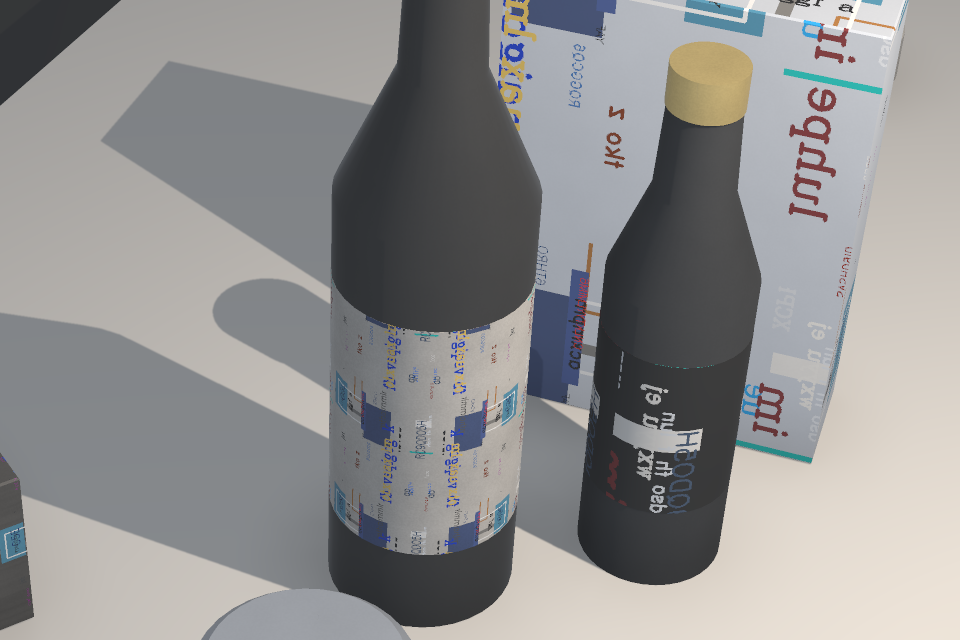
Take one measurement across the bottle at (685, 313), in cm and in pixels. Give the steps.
True size ≈ 5.9 cm
Opposite edges: (601, 302), (754, 323)
Size in pixels = √((754 − 601)² + (323 − 302)²) = 154 px
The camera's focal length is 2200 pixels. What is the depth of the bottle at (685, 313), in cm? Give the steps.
Distance = focal length × true size ÷ size in pixels = 2200 × 5.9 ÷ 154 = 84.3 cm
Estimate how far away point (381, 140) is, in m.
0.761
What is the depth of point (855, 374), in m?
1.017
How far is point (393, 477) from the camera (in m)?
0.829
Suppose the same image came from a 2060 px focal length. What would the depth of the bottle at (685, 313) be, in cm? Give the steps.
Distance = focal length × true size ÷ size in pixels = 2060 × 5.9 ÷ 154 = 78.9 cm
